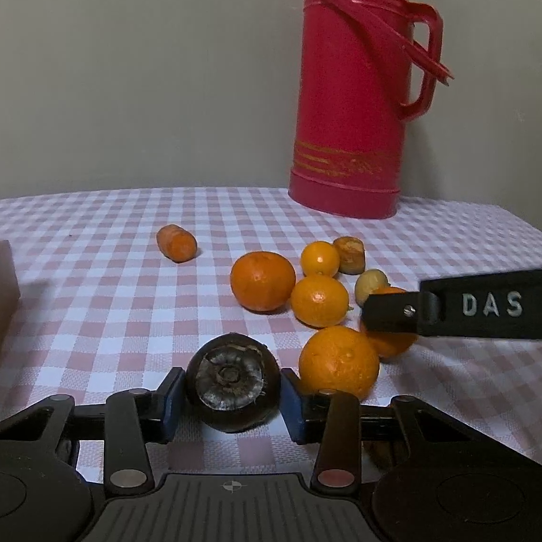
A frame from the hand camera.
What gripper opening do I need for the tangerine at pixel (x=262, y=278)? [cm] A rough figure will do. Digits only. 4
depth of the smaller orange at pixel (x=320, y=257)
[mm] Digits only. 256
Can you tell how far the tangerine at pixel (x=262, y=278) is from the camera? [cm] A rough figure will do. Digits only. 21
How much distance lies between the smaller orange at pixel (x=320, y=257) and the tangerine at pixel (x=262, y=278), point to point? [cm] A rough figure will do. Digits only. 7
